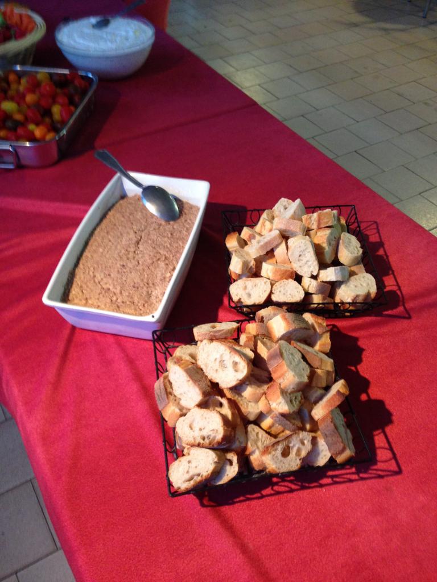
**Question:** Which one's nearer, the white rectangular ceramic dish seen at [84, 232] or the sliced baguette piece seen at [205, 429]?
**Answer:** The sliced baguette piece

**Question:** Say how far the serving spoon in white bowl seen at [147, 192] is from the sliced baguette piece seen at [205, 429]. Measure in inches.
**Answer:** 16.4 in

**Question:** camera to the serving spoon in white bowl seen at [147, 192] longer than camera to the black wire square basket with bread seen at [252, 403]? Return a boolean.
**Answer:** True

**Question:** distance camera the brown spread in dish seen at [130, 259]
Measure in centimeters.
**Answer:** 92.5 cm

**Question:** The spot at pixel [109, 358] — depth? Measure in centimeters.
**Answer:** 88.6 cm

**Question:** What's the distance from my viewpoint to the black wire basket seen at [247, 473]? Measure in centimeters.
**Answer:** 76.9 cm

